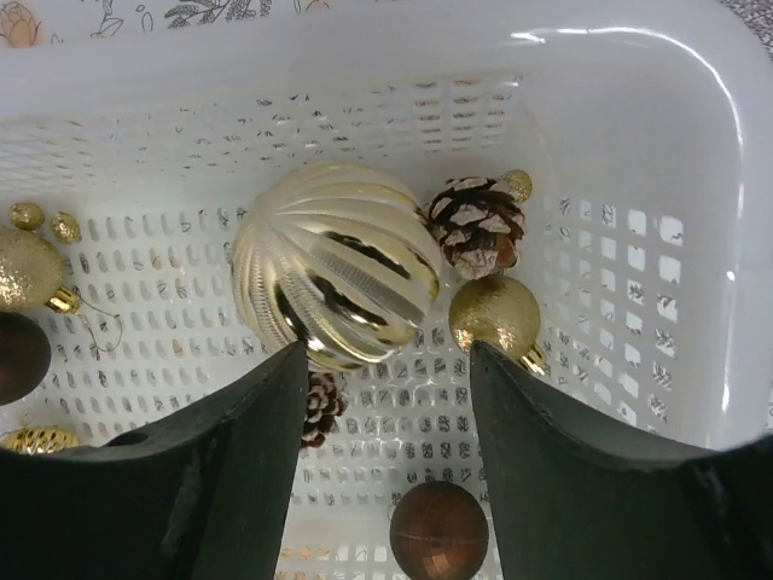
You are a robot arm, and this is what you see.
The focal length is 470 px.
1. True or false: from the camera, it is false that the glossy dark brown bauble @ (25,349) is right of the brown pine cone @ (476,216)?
true
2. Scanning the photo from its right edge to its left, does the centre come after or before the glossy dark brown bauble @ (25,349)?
before
